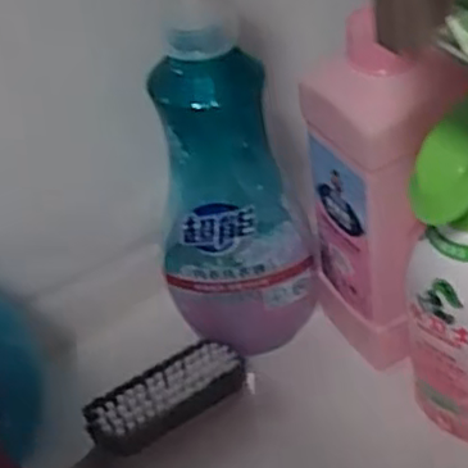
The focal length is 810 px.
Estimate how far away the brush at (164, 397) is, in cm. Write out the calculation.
Opposite edges: (90, 438), (240, 354)
Real size across the view ≈ 10.7 cm
Size in pixels = √((240 - 90)² + (438 - 354)²) = 172 px
Depth = focal length × real size / size in pixels = 810 × 10.7 / 172 = 50.4 cm
